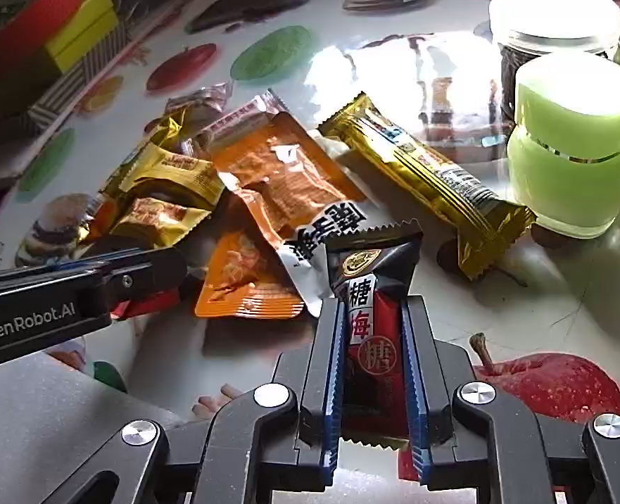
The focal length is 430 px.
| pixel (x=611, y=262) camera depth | 15cm |
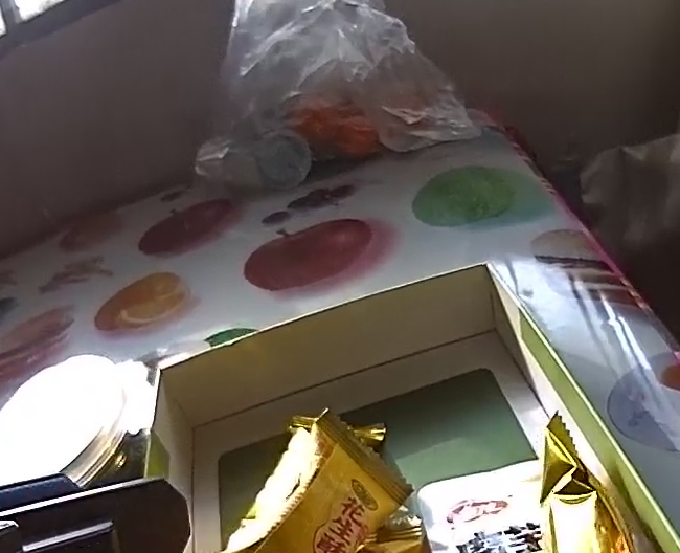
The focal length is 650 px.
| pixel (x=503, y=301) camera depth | 25cm |
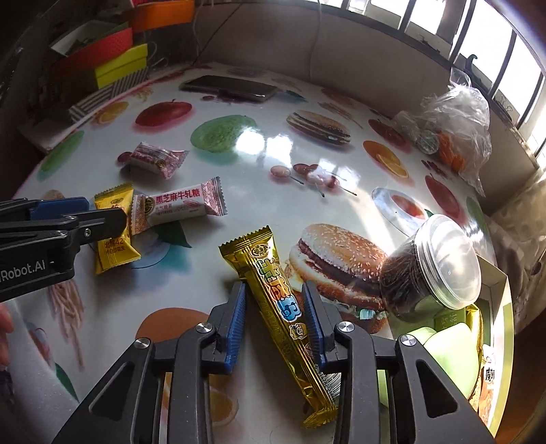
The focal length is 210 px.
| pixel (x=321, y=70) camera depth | 38cm |
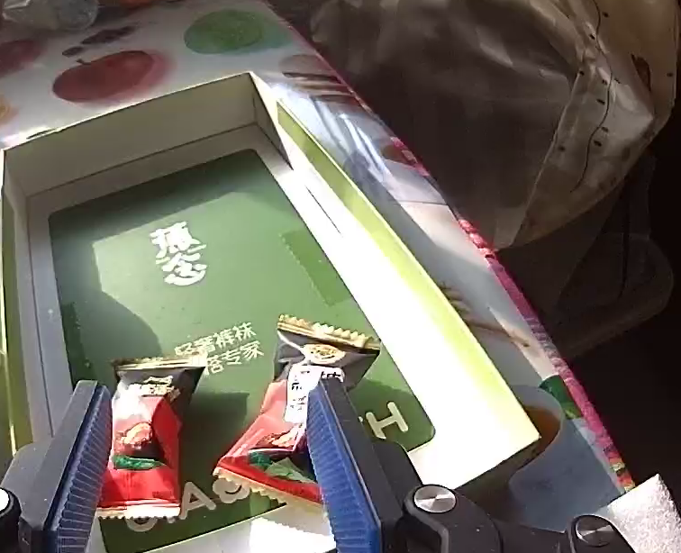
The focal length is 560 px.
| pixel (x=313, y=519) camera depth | 17cm |
